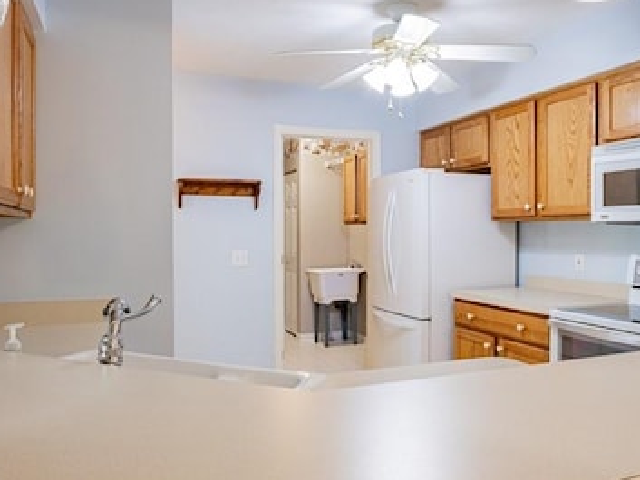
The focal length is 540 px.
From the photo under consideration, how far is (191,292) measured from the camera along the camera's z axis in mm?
3777

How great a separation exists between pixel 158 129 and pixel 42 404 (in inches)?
76.1

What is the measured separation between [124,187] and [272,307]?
1.73m

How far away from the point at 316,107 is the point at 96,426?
146 inches

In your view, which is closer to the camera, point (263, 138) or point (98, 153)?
point (98, 153)

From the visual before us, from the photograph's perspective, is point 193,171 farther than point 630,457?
Yes

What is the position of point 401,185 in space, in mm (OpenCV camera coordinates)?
(557, -373, 3687)

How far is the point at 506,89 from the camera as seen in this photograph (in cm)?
345

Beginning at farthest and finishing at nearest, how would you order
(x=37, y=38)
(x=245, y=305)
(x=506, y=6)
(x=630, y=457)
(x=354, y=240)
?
(x=354, y=240) → (x=245, y=305) → (x=506, y=6) → (x=37, y=38) → (x=630, y=457)

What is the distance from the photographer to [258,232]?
3952 millimetres

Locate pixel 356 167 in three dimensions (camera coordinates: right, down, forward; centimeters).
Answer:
(38, -76, 564)

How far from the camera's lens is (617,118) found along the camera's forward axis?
2.74 metres

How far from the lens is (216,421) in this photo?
711 millimetres

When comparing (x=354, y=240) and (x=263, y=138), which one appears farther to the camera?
(x=354, y=240)

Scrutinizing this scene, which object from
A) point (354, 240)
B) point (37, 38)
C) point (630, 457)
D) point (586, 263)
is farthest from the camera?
point (354, 240)

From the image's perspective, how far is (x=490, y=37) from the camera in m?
3.24

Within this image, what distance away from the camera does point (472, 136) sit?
12.4ft

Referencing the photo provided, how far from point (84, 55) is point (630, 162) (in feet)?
8.32

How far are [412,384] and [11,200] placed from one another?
150 centimetres

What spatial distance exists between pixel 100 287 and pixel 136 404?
71.2 inches

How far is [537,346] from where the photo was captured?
2.84 m

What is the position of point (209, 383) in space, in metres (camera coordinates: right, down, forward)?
(-0.19, 0.24, 0.91)

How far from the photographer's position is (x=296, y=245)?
655 cm
